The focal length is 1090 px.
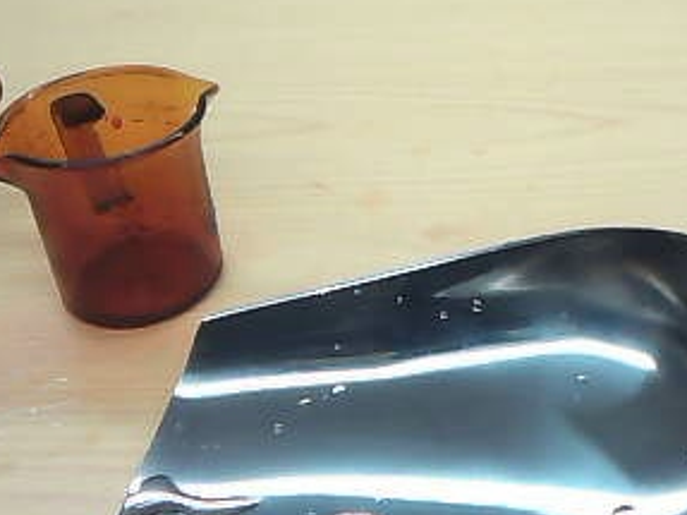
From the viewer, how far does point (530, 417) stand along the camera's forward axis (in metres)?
0.27

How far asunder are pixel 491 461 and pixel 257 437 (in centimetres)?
6.0

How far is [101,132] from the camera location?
0.34 m

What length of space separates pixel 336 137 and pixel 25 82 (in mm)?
147

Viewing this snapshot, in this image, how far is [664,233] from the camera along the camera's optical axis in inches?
10.40

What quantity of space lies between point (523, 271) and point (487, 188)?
101 mm

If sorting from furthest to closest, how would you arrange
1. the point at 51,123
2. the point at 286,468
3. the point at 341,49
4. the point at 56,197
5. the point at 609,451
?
the point at 341,49 → the point at 51,123 → the point at 56,197 → the point at 286,468 → the point at 609,451

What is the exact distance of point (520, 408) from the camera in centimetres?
26.8

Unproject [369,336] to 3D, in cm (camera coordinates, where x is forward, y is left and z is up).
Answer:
(29.1, -0.7, -2.1)

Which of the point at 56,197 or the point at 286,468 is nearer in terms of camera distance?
the point at 286,468

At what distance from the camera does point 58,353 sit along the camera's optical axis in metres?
0.34

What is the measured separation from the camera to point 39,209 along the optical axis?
1.058 feet

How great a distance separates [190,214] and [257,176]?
2.91 inches

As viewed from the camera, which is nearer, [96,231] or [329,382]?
[329,382]

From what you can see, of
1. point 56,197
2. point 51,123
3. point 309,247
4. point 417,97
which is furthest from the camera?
point 417,97

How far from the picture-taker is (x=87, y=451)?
0.30 metres

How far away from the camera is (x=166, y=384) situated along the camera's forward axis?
1.054 ft

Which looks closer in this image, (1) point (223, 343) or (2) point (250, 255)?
(1) point (223, 343)

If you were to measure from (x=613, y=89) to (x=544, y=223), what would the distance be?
96 millimetres

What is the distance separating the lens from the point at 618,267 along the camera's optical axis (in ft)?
0.88

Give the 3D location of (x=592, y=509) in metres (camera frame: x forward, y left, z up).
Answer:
(0.253, -0.058, -0.058)

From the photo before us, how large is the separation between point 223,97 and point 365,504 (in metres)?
0.23

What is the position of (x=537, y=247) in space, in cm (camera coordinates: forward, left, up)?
(28.3, -5.1, 0.2)
